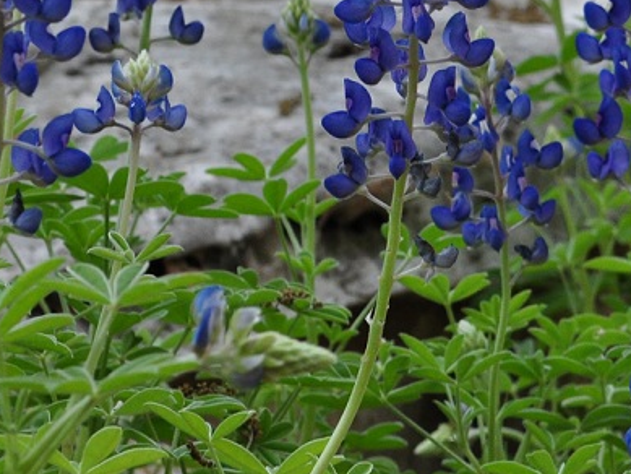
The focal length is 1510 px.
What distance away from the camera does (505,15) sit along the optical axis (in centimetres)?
392

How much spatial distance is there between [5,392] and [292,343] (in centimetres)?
28

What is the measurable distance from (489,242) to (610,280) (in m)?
1.02

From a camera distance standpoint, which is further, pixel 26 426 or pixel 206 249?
pixel 206 249

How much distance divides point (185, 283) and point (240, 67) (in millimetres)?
1986

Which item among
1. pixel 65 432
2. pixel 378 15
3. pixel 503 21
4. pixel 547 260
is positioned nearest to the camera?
pixel 65 432

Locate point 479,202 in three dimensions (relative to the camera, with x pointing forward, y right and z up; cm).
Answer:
(308, 33, 7)

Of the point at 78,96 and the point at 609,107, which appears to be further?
the point at 78,96

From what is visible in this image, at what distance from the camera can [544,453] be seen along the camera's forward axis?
1.74 m

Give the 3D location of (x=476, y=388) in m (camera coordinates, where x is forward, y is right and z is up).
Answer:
(2.31, 0.24, -0.23)

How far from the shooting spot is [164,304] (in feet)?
6.00

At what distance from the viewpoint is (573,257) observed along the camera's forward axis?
2.52 metres

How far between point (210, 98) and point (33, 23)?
157 cm

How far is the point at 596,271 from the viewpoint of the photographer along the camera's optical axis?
3127 mm

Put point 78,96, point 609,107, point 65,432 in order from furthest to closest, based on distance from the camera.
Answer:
point 78,96
point 609,107
point 65,432

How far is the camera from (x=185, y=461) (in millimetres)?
2001

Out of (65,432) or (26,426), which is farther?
(26,426)

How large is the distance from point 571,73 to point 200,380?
3.45 ft

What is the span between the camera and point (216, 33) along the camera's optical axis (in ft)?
11.2

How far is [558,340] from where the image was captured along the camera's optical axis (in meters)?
2.20

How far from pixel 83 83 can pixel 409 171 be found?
5.18ft

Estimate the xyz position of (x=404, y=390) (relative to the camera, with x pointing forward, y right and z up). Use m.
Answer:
(2.01, 0.12, -0.20)

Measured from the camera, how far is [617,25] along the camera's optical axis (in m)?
2.05
